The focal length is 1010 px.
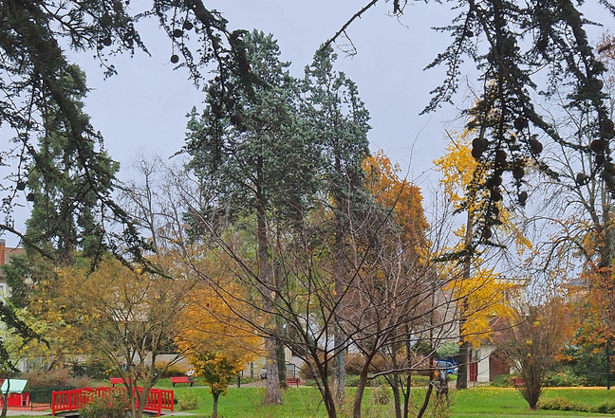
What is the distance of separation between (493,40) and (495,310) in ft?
63.7

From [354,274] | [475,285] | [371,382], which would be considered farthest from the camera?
[371,382]

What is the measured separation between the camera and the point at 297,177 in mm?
18083

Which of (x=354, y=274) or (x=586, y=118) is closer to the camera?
(x=586, y=118)

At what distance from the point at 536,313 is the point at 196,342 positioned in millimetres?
12428

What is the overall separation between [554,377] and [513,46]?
41732 millimetres

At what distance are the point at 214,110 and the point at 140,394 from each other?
74.0 feet

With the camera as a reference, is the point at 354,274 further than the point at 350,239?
No

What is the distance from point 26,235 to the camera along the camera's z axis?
6.52m

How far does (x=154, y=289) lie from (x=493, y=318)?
458 inches

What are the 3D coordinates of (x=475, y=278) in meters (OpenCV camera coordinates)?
(3.49, 1.45, 20.82)

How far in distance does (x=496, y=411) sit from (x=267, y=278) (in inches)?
800

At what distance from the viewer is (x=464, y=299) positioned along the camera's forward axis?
20915mm

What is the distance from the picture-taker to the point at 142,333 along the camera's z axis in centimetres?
2810

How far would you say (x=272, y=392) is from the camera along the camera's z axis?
124 feet

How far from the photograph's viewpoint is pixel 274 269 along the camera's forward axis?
14.8 meters

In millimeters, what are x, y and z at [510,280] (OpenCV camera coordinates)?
(5373, 1890, 26448)

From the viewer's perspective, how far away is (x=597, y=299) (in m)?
30.4

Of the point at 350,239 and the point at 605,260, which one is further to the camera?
the point at 605,260

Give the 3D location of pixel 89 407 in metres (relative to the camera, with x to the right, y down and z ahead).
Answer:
(-5.71, 5.22, 26.64)

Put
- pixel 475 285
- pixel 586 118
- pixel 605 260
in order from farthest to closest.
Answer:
pixel 605 260 → pixel 475 285 → pixel 586 118

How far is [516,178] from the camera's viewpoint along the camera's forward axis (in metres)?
4.78

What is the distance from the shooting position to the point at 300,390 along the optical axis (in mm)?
32544
